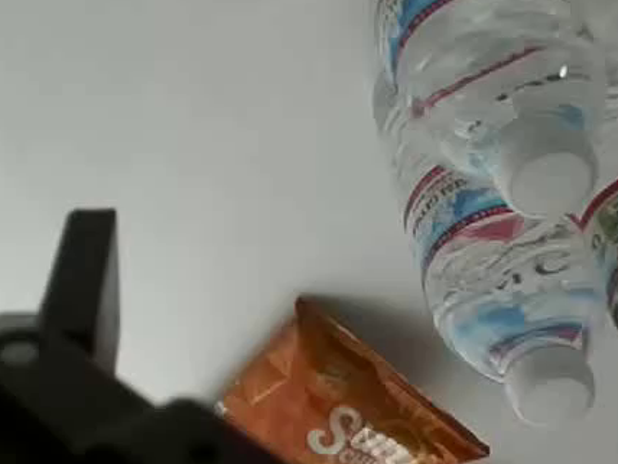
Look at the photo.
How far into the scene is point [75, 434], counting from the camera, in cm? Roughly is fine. 10
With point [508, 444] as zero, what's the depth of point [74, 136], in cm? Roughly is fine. -18
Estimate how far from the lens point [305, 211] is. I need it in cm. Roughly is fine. 57
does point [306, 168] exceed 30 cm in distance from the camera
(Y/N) Y
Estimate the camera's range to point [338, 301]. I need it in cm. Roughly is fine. 61
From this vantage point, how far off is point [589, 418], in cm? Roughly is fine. 70
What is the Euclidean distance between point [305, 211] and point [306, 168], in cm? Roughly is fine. 3
